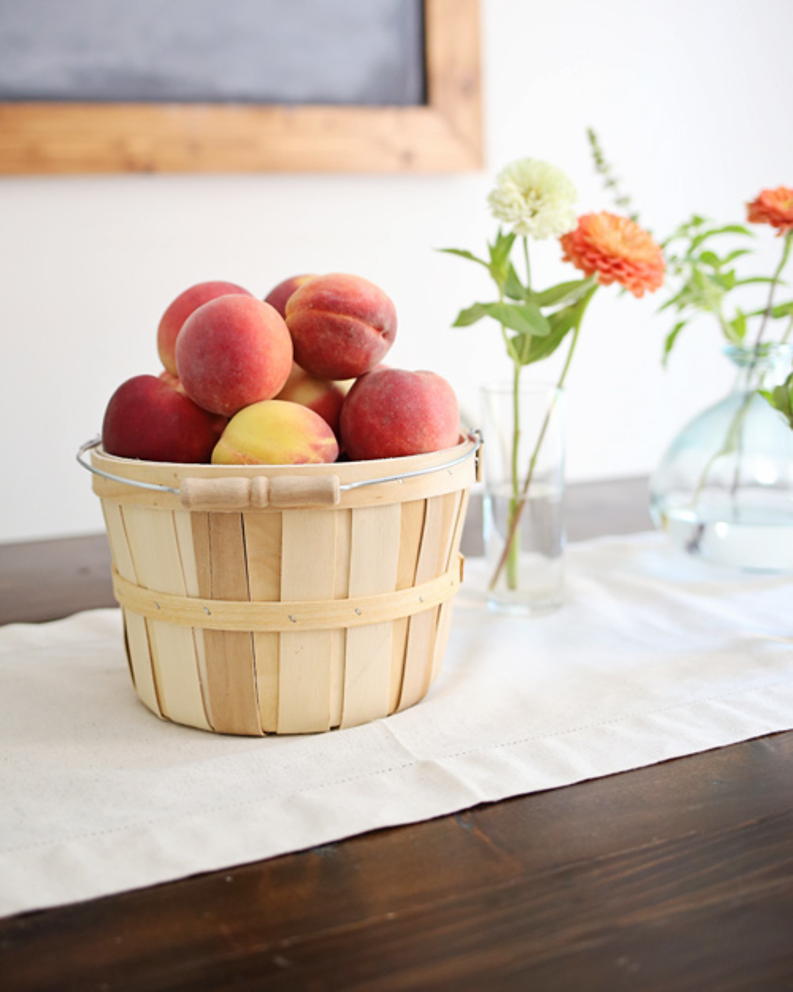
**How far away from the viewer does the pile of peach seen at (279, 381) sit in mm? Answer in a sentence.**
The estimated depth of the pile of peach seen at (279, 381) from the camera is 870 mm.

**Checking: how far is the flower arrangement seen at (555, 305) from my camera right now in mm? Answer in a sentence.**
The flower arrangement seen at (555, 305) has a depth from the camera of 1063 mm.

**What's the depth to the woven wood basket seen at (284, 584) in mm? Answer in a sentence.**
The range from the camera to the woven wood basket seen at (284, 584) is 836 mm.

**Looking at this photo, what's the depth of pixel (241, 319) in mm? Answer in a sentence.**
The distance between the lens and pixel (241, 319) is 849 mm.

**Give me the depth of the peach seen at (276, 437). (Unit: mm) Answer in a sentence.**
The camera depth at the peach seen at (276, 437) is 839 mm.

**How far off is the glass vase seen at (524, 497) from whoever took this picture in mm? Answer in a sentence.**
From the lens, the glass vase seen at (524, 497) is about 1079 mm away.

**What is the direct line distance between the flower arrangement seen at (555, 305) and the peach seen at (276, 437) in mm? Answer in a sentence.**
Between the flower arrangement seen at (555, 305) and the peach seen at (276, 437), the distance is 307 mm.

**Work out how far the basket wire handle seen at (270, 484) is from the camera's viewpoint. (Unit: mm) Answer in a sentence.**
Relative to the camera, the basket wire handle seen at (270, 484) sits at a depth of 810 mm.

